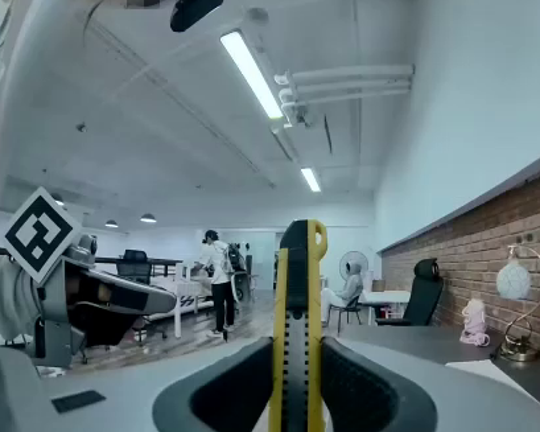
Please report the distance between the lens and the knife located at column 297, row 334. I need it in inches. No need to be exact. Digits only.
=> 4
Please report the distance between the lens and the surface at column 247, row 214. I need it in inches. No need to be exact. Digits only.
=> 213
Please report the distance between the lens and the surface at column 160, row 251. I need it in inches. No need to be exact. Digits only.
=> 215
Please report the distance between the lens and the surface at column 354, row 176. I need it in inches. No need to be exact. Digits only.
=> 169
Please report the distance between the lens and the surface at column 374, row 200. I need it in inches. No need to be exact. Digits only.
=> 184
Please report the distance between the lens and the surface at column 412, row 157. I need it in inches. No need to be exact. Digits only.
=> 65
